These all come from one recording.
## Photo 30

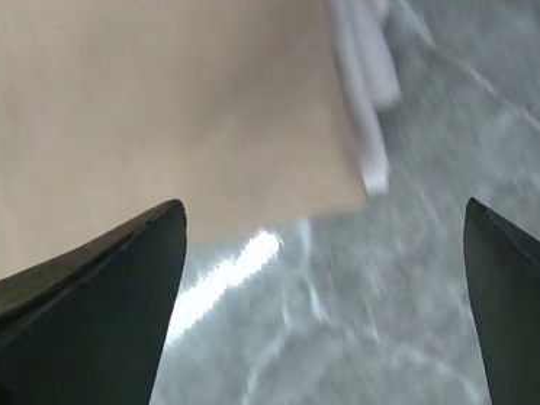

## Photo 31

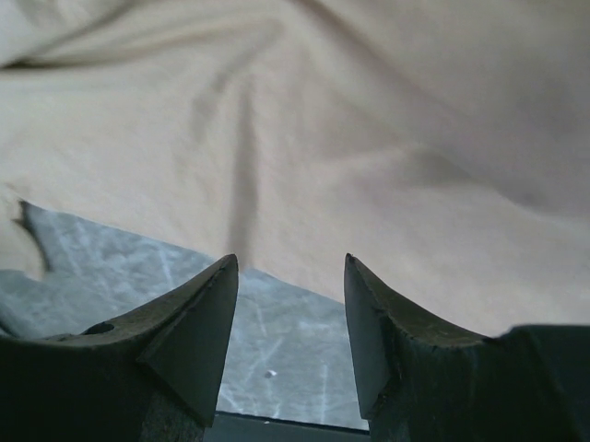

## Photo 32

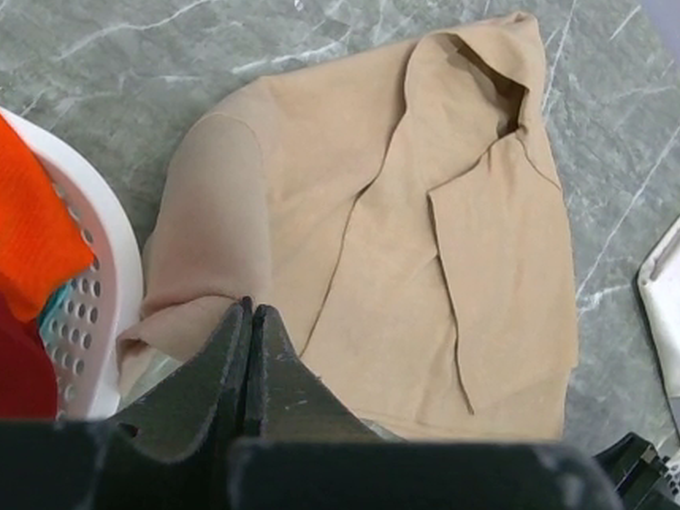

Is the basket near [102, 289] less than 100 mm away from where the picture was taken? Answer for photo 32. no
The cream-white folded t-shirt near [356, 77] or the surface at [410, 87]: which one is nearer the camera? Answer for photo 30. cream-white folded t-shirt near [356, 77]
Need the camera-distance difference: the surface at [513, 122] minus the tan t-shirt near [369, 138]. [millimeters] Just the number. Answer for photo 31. -24
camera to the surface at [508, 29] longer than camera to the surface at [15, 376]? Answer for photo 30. yes
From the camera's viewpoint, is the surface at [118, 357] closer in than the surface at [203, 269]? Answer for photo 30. yes
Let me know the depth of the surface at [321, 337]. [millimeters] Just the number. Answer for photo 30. 293
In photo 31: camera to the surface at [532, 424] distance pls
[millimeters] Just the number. 33
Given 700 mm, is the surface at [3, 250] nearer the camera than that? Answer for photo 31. yes
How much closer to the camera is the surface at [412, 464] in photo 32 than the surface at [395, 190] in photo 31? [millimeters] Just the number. 144
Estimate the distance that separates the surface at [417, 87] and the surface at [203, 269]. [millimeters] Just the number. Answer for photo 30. 129
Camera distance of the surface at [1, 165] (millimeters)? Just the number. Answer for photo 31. 274
